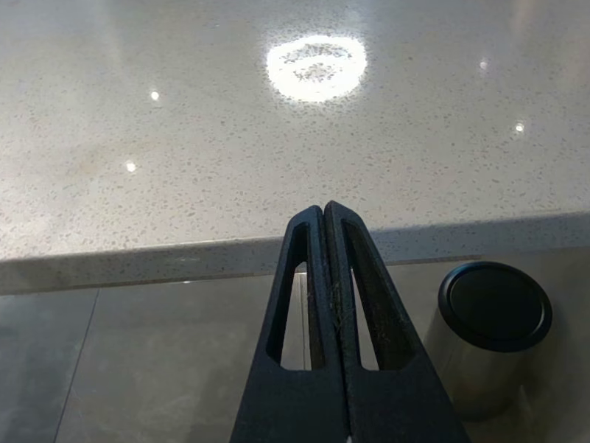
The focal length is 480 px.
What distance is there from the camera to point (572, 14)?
522mm

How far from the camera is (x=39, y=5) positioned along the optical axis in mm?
692

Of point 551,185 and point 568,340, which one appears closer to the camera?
point 551,185

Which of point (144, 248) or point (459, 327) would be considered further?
point (459, 327)

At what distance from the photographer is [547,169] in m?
0.36

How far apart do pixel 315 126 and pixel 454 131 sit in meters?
0.12

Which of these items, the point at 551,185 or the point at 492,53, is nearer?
the point at 551,185

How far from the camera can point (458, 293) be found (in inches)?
35.67

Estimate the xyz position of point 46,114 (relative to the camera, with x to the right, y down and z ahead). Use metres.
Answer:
(-0.255, -0.109, 0.482)

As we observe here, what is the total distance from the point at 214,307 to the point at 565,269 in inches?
33.07

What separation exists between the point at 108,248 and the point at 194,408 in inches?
34.05

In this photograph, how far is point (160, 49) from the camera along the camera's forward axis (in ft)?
1.82

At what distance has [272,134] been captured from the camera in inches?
16.55

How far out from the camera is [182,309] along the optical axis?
4.211ft

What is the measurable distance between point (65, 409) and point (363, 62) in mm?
1076

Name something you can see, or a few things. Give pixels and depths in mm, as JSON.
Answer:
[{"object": "bench", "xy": [181, 156], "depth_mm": 411}]

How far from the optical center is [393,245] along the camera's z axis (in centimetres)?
34.0

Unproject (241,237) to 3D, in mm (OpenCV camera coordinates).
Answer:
(-38, 12, 337)
